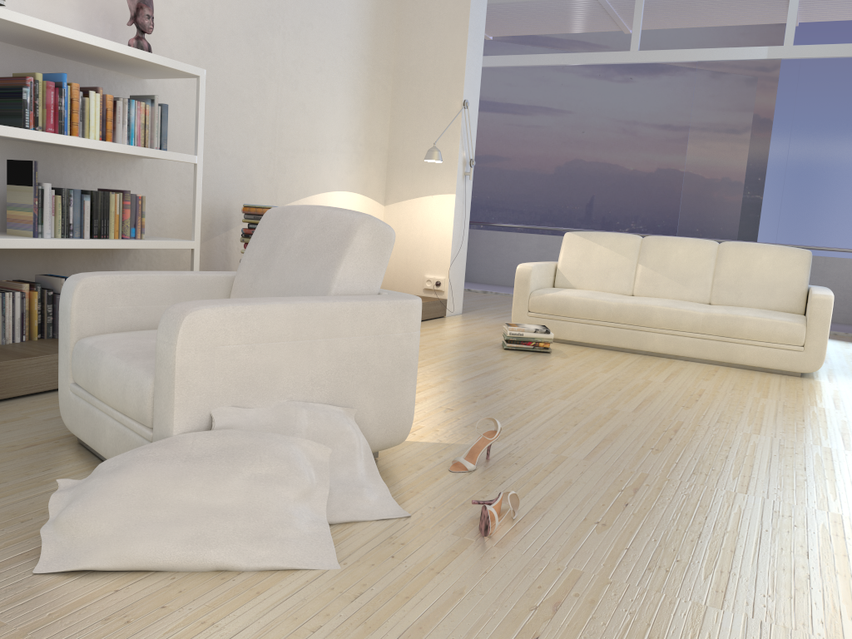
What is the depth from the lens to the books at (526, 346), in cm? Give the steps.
Edge pixels: (501, 344), (550, 347)
True size across the view ≈ 34.5 cm
Size in the image = sqrt((550 - 501)^2 + (347 - 344)^2) = 49 px
Focal length ≈ 740 px
Depth = focal length * true size / size in the image = 740 * 34.5 / 49 = 521.0 cm
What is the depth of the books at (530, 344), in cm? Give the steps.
Edge pixels: (505, 342), (550, 345)
True size across the view ≈ 32.1 cm
Size in the image = sqrt((550 - 505)^2 + (345 - 342)^2) = 45 px
Depth = focal length * true size / size in the image = 740 * 32.1 / 45 = 527.9 cm
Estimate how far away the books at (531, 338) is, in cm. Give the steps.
Edge pixels: (503, 337), (553, 338)
True size across the view ≈ 35.0 cm
Size in the image = sqrt((553 - 503)^2 + (338 - 337)^2) = 50 px
Depth = focal length * true size / size in the image = 740 * 35.0 / 50 = 518.0 cm
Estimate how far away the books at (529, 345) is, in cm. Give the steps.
Edge pixels: (502, 343), (550, 347)
True size across the view ≈ 34.1 cm
Size in the image = sqrt((550 - 502)^2 + (347 - 343)^2) = 48 px
Depth = focal length * true size / size in the image = 740 * 34.1 / 48 = 525.7 cm
